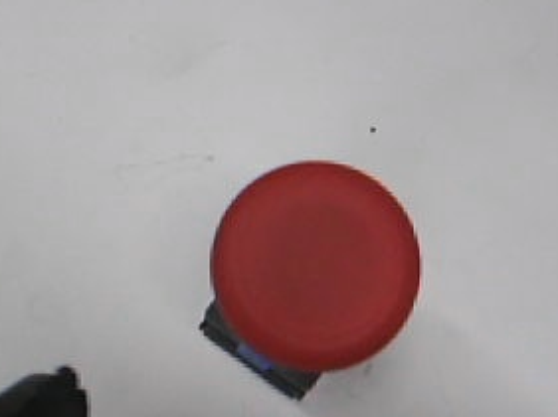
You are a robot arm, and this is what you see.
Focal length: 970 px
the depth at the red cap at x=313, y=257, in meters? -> Looks like 0.175 meters.
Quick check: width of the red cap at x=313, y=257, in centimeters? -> Close to 3.7 centimeters.
